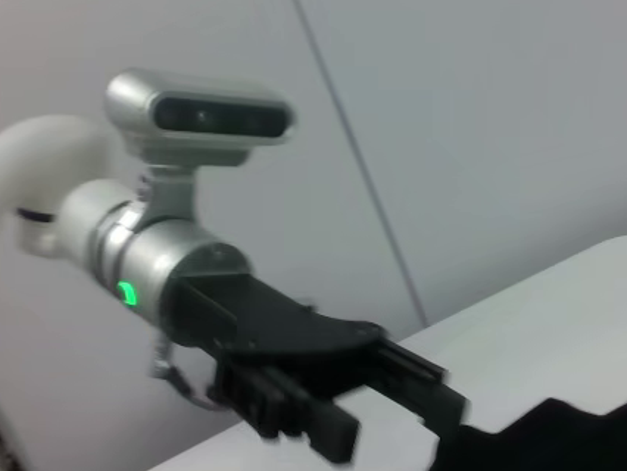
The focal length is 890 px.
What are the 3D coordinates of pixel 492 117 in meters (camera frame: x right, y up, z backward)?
(0.171, 0.113, -0.843)

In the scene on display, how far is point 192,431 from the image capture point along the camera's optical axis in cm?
87.0

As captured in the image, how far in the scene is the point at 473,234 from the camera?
0.872 meters

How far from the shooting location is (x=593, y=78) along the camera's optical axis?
2.780 feet

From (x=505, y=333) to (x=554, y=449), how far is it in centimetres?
20.9

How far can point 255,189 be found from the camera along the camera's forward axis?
0.825 meters

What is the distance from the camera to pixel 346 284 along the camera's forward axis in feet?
2.837

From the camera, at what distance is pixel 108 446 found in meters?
0.860

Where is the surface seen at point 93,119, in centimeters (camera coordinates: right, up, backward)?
(-18.8, 9.9, -77.0)

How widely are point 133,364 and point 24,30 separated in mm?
316

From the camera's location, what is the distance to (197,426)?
870 millimetres

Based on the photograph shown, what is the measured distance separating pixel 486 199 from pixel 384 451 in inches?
12.06

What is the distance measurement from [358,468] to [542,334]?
7.53 inches

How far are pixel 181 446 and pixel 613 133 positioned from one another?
518mm

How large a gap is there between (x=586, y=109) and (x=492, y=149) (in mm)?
100

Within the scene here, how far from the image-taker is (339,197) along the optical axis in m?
0.841

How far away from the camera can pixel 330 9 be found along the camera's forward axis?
0.790m

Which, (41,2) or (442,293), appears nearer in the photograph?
(41,2)

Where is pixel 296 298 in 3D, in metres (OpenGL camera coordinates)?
(-0.016, -0.060, -0.858)
